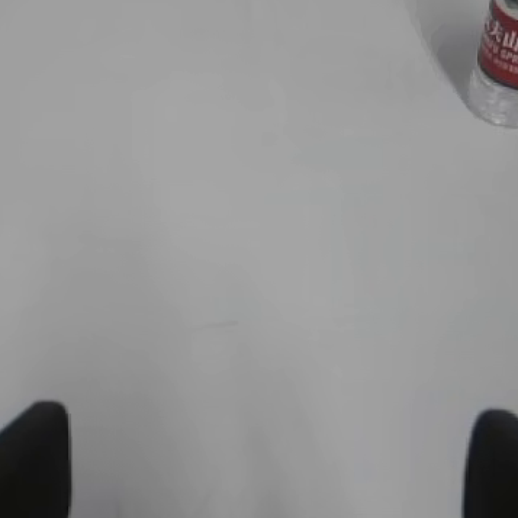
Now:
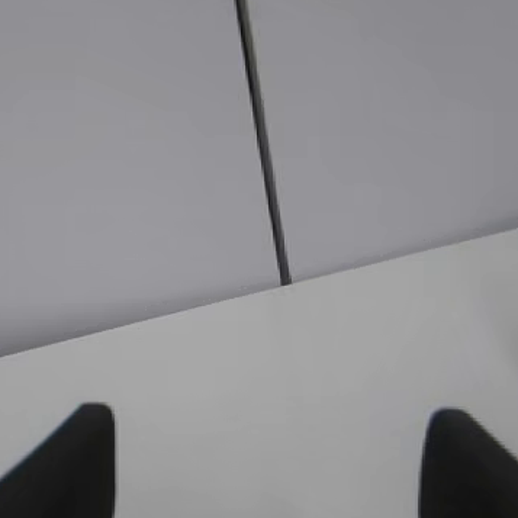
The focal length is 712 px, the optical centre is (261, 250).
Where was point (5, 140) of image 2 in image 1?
out of view
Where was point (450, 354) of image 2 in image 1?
[365, 3]
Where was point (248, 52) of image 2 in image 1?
out of view
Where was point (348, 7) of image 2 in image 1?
out of view
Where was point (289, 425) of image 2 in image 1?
[238, 44]
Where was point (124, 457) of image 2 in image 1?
[113, 57]
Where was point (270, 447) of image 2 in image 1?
[223, 56]
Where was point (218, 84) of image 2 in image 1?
out of view
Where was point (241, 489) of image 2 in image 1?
[200, 80]
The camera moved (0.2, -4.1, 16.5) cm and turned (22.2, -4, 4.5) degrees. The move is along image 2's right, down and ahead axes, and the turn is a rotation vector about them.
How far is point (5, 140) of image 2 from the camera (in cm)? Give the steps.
Same point in image 1: out of view, so can't triangulate
Depth by eye ≈ 47.9 cm
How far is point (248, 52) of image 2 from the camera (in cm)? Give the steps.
Same point in image 1: out of view, so can't triangulate
Depth by eye ≈ 48.2 cm
